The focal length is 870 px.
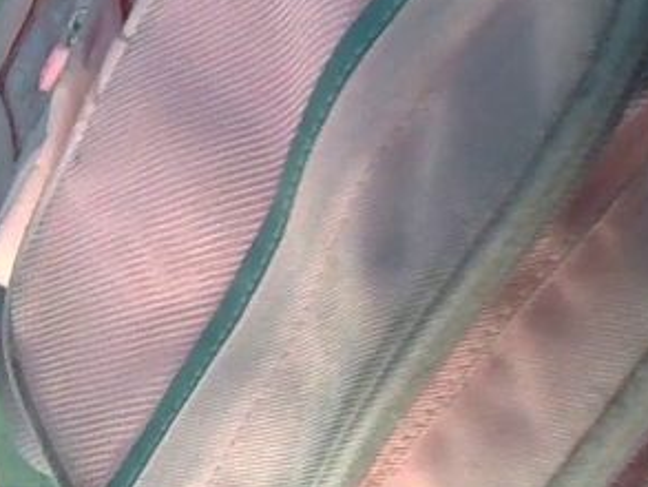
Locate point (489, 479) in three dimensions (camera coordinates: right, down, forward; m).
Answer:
(0.032, 0.044, 0.165)

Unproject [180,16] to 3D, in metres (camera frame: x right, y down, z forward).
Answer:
(-0.039, -0.063, 0.238)

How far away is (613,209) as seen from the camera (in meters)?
0.152

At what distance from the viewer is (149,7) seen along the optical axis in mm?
248

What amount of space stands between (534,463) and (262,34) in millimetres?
121

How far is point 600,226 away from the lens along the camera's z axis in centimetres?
15.4

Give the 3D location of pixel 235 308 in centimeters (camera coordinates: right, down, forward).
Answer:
(-1.9, 1.4, 19.9)

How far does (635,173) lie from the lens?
150 millimetres

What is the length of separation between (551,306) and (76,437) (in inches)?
5.42

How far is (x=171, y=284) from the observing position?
22.3cm

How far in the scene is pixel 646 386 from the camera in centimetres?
14.8

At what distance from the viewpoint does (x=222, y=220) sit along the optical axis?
0.704 ft

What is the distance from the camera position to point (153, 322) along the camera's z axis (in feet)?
0.736

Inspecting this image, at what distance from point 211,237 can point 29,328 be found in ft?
0.267

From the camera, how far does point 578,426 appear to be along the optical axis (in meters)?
0.154
